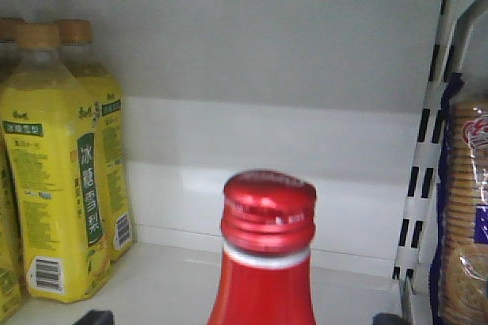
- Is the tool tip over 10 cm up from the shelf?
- yes
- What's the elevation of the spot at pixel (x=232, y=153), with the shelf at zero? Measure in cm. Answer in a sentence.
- Measured up from the shelf, the spot at pixel (x=232, y=153) is at 10.7 cm.
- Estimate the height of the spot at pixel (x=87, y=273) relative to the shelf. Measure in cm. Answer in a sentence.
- Relative to the shelf, the height of the spot at pixel (x=87, y=273) is 2.5 cm.
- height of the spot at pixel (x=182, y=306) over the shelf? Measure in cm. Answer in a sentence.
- Measured up from the shelf, the spot at pixel (x=182, y=306) is at 0.0 cm.
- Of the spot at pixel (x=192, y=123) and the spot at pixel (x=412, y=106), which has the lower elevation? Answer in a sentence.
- Of the spot at pixel (x=192, y=123) and the spot at pixel (x=412, y=106), the spot at pixel (x=192, y=123) is lower.
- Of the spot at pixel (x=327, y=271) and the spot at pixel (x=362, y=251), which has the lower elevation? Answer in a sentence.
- Of the spot at pixel (x=327, y=271) and the spot at pixel (x=362, y=251), the spot at pixel (x=327, y=271) is lower.
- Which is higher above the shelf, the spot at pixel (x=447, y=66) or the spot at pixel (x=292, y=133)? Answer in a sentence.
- Of the spot at pixel (x=447, y=66) and the spot at pixel (x=292, y=133), the spot at pixel (x=447, y=66) is higher.
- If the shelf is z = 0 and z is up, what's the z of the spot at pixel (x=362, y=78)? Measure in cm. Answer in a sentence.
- The spot at pixel (x=362, y=78) is 18.1 cm above the shelf.
